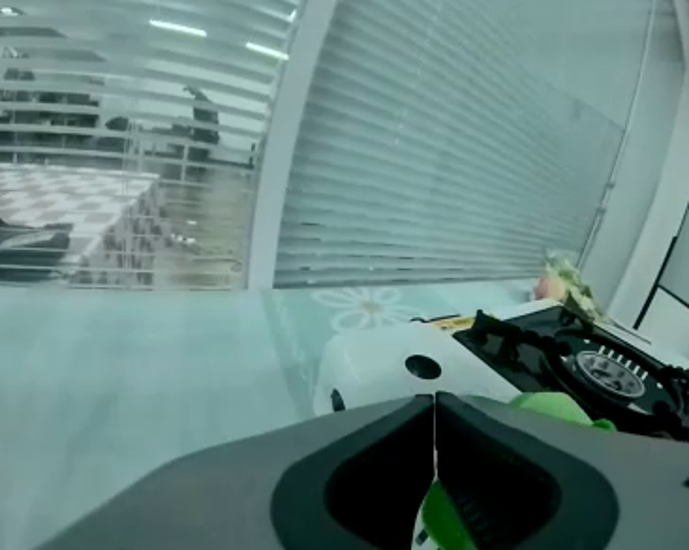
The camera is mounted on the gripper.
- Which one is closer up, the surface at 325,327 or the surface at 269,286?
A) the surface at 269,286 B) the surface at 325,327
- B) the surface at 325,327
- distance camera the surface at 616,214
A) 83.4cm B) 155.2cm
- A) 83.4cm
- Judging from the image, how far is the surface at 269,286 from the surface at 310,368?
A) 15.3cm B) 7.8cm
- A) 15.3cm
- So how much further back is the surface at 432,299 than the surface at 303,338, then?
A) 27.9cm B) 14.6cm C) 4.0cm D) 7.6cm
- B) 14.6cm
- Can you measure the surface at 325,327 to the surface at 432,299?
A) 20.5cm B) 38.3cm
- A) 20.5cm
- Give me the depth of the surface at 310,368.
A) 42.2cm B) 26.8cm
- B) 26.8cm
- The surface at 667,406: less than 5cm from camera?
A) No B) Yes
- A) No
